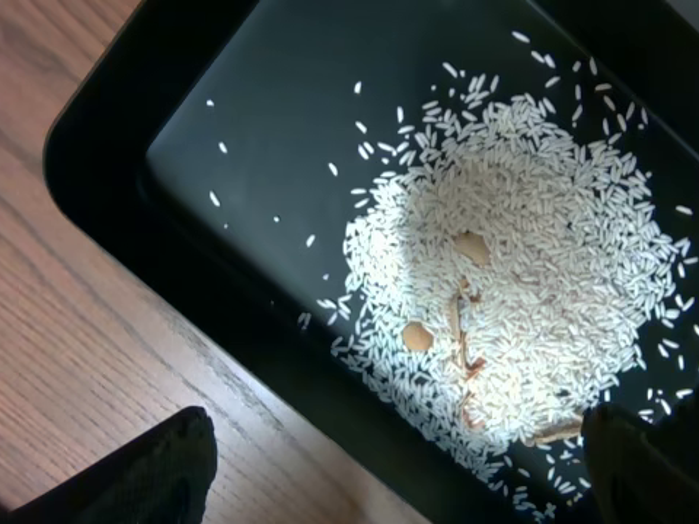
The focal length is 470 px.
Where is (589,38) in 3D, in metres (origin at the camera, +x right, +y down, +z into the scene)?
(0.093, -0.087, 0.175)

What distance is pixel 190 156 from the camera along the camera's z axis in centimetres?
21.0

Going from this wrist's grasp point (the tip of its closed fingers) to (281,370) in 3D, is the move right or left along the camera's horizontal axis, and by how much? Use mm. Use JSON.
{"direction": "left", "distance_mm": 34}

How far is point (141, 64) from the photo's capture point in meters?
0.18

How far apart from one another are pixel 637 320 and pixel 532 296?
1.87 inches

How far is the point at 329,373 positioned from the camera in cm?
20.9

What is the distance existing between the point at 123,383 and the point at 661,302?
246 millimetres

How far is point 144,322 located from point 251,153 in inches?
3.65

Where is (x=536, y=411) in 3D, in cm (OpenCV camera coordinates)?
(8.2, 6.5, 19.9)

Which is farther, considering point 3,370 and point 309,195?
point 3,370

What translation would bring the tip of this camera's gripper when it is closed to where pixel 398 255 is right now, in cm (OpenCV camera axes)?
(1.3, -3.7, 10.6)

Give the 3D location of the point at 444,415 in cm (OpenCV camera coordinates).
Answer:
(4.3, 6.9, 20.8)

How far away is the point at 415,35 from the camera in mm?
189

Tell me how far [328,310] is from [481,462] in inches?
3.85

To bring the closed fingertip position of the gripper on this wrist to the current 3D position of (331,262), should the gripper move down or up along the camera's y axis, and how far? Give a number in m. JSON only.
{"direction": "up", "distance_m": 0.034}

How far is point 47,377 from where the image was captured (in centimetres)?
23.7

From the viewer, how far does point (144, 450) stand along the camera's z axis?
7.6 centimetres

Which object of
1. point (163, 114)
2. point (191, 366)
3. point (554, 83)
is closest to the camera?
point (554, 83)

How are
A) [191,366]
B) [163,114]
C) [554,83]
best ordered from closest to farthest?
[554,83], [163,114], [191,366]

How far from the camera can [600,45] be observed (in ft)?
0.57

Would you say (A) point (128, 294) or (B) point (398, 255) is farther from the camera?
(A) point (128, 294)

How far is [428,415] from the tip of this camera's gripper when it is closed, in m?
0.12

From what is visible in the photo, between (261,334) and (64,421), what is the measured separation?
118 mm

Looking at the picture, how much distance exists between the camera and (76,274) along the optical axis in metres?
0.23

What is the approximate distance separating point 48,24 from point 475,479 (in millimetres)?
274

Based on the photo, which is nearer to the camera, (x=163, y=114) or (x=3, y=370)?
(x=163, y=114)

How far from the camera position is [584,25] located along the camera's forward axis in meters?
0.17
